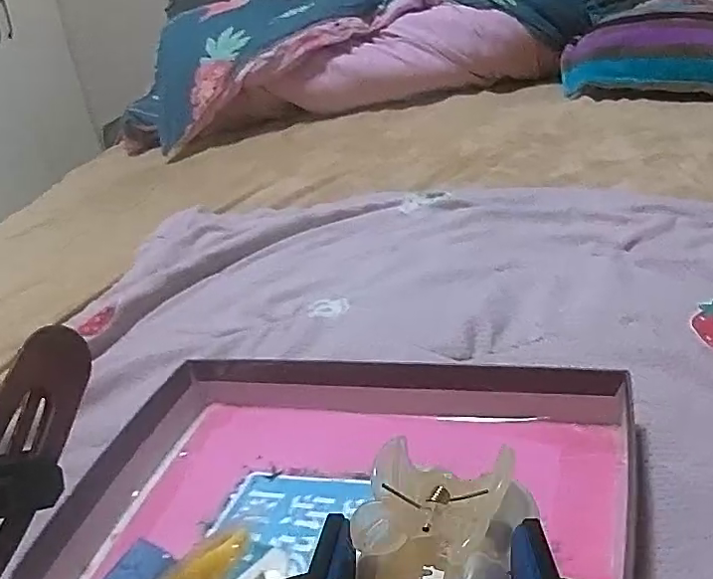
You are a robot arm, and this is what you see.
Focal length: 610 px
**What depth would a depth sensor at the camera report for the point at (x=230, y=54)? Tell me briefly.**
124.6 cm from the camera.

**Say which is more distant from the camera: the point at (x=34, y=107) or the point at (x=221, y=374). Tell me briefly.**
That's the point at (x=34, y=107).

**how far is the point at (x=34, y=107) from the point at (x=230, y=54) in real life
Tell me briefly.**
Roughly 169.9 cm.

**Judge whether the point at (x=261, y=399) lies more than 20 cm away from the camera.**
yes

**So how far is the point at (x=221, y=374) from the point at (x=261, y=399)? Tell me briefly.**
About 3.5 cm, straight-line.

